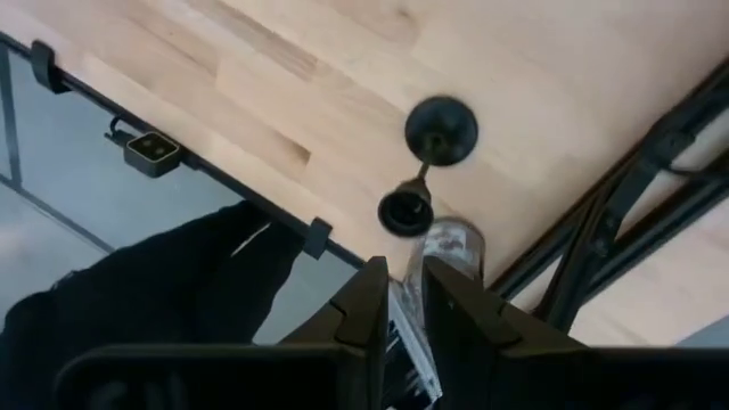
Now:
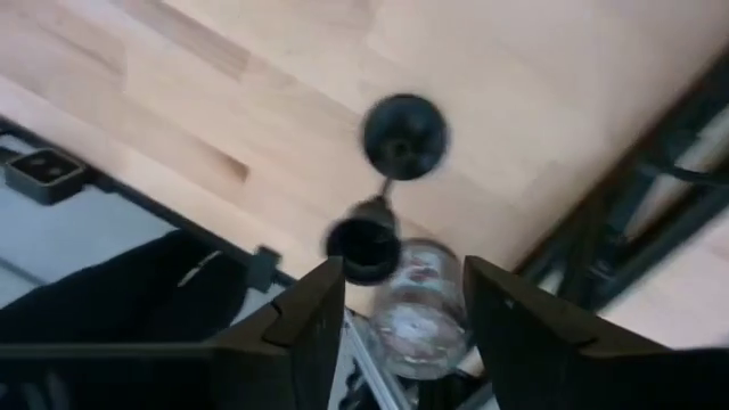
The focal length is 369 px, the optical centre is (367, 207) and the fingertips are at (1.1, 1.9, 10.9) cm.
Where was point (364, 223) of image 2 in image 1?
[407, 195]
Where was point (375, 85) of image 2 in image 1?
[419, 89]
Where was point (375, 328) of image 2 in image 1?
[409, 287]
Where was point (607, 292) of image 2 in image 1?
[604, 268]
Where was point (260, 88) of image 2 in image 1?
[325, 88]
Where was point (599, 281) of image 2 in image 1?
[597, 259]
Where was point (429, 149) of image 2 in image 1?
[461, 142]
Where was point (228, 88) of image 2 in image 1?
[299, 88]
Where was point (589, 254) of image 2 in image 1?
[590, 236]
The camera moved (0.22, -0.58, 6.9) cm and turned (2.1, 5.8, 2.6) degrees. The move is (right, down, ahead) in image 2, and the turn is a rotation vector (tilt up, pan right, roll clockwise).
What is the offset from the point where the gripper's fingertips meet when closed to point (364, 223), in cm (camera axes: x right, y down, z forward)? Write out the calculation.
In image 1: (407, 195)
Lens distortion: small, but the point shifts too little to triangulate reliably
Estimated depth ≈ 15.0 cm
Right of the camera = (x - centre x) * depth / focal length = (364 - 367) * 15.0 / 369 = -0.1 cm
Down from the camera = (y - centre y) * depth / focal length = (223 - 207) * 15.0 / 369 = 0.7 cm
From the fingertips = (right, down, depth) - fingertips = (-0.1, 0.7, 15.0) - (1.1, 1.9, 10.9) = (-1.2, -1.2, 4.1) cm
If I closed now, would that point be between the fingertips? no
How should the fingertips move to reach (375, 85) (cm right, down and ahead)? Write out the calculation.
In image 1: (419, 89)
Lens distortion: small
Corrected for the turn = (419, 89) rotated by (-2.1, -5.8, -2.6) degrees = (376, 103)
Parallax in y = 103 - 85 = 18 px
Pixels from centre = 103 - 207 = -104 px
Depth = (focal length * move down - pixels from centre * move ahead) / parallax = (369 * (-0.58) - (-104) * 6.9) / 18 = (-214.02 - (-717.6)) / 18 = 503.58 / 18 = 28.0 cm
Right of the camera = (x - centre x) * depth / focal length = (375 - 367) * 28.0 / 369 = 0.6 cm
Down from the camera = (y - centre y) * depth / focal length = (85 - 207) * 28.0 / 369 = -9.3 cm
From the fingertips = (right, down, depth) - fingertips = (0.6, -9.3, 28.0) - (1.1, 1.9, 10.9) = (-0.5, -11.2, 17.1) cm
If I closed now, would that point be between the fingertips? no
